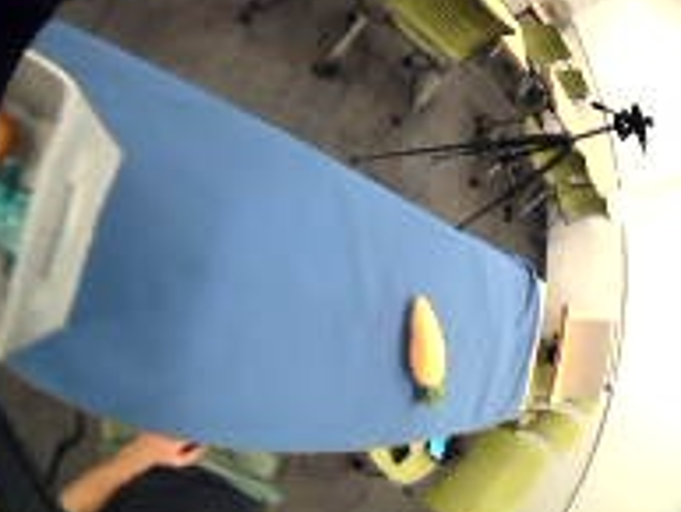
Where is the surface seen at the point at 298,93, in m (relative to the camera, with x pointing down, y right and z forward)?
(-0.712, -0.194, 1.043)

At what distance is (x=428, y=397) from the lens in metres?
0.447

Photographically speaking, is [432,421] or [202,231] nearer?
[202,231]

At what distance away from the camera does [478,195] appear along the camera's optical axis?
1519mm

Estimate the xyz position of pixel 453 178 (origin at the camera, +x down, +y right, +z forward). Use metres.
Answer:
(-0.450, 0.658, 1.433)

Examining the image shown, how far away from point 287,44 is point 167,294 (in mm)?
1281

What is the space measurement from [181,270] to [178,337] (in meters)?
0.081

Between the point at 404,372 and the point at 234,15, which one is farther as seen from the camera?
the point at 234,15

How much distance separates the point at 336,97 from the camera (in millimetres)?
1124

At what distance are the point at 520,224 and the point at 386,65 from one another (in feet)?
4.831

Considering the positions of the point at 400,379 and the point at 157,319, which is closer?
the point at 157,319

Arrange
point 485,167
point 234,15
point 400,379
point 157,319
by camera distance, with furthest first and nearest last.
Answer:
point 485,167 > point 234,15 > point 400,379 > point 157,319

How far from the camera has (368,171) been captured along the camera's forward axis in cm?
119.6

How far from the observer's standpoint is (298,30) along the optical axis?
41.09 inches

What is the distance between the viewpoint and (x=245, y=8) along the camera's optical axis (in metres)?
0.923

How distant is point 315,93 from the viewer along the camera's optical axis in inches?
42.45

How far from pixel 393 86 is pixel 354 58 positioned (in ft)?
0.858

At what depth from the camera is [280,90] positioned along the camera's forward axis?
1009 mm

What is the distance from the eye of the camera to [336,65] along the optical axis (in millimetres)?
1126

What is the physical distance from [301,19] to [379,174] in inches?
36.84

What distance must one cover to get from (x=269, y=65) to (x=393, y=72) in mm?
701

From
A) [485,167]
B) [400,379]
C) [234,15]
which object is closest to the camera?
[400,379]

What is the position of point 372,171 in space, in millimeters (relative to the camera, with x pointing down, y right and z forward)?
(-397, 147, 1204)
